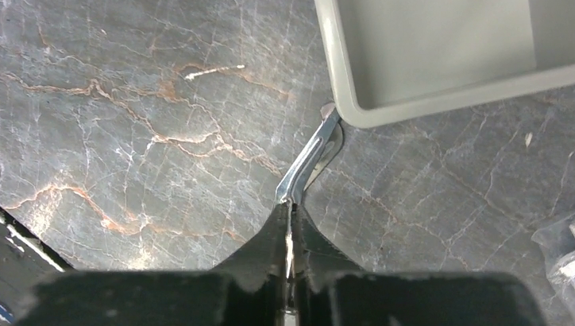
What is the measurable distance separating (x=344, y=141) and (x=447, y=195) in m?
0.057

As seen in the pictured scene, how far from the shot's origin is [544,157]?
155 mm

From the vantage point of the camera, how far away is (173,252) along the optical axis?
20.5 cm

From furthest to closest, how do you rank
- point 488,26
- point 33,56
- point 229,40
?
point 33,56, point 229,40, point 488,26

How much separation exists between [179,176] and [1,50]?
13.1 cm

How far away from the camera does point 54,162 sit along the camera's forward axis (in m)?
0.212

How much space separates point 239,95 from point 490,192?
0.133 m

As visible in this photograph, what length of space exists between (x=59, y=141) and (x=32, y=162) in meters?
0.026

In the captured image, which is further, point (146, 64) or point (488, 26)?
point (146, 64)

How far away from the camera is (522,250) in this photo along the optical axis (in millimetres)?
163

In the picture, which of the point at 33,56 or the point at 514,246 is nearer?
the point at 514,246

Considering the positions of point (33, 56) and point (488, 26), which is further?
point (33, 56)

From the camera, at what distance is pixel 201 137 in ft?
0.619

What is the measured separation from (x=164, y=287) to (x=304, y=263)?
2.06 inches

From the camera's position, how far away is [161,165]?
197 mm

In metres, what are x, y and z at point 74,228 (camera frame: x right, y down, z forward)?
(-0.135, 0.042, 0.217)

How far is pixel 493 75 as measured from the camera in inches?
6.01

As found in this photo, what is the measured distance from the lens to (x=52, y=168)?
0.698 ft

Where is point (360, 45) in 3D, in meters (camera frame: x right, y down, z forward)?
(0.035, -0.056, 0.163)

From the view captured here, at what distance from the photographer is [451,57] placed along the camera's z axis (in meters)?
0.156

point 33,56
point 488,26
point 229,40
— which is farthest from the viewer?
point 33,56

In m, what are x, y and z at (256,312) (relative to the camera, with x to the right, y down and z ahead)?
(-0.004, 0.020, 0.045)
